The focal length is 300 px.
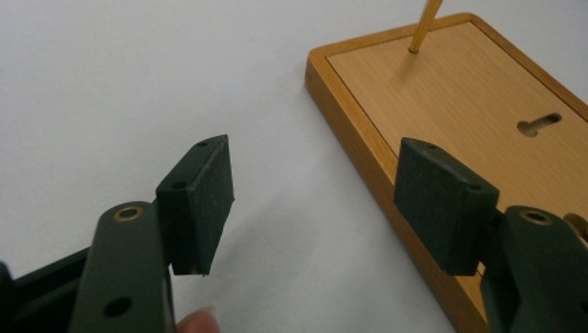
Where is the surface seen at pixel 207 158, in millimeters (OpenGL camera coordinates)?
(-25, 2, -85)

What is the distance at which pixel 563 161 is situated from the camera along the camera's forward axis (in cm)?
14.0

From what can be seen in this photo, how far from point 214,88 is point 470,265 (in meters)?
0.15

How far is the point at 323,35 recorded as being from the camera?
204mm

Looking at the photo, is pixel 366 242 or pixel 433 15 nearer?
pixel 366 242

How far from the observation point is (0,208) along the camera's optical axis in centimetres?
12.4

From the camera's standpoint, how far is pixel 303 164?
0.488 feet

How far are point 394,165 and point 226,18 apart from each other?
0.15m

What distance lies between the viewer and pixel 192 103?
0.16 meters

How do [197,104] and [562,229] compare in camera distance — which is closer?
[562,229]

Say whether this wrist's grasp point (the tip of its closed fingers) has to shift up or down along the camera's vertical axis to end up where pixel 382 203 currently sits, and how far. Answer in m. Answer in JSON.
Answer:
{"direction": "down", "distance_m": 0.021}

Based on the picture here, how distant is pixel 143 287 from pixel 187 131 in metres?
0.11

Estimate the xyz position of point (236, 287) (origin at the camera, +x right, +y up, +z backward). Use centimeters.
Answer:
(-2.2, -4.7, -11.6)

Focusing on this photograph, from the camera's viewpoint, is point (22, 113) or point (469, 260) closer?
point (469, 260)

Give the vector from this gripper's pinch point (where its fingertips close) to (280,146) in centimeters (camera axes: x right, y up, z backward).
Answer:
(-1.1, 0.6, -4.6)

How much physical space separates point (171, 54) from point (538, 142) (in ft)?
0.67

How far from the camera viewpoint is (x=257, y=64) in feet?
0.60

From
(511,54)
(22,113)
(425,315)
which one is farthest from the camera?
(511,54)

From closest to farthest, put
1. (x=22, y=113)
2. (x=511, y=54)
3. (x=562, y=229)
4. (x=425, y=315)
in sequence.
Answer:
(x=562, y=229)
(x=425, y=315)
(x=22, y=113)
(x=511, y=54)

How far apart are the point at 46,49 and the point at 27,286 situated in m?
0.18

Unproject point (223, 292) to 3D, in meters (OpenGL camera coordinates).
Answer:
(-0.027, -0.048, -0.115)

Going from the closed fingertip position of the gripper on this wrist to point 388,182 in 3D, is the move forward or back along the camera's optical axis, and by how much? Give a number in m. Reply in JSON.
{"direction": "forward", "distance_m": 0.020}

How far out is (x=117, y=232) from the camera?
0.206 ft

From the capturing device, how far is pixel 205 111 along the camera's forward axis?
16.1cm

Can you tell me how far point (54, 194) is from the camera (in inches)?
5.09

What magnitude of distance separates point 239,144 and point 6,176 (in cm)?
10.2

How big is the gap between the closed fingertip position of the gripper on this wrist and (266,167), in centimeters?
4.2
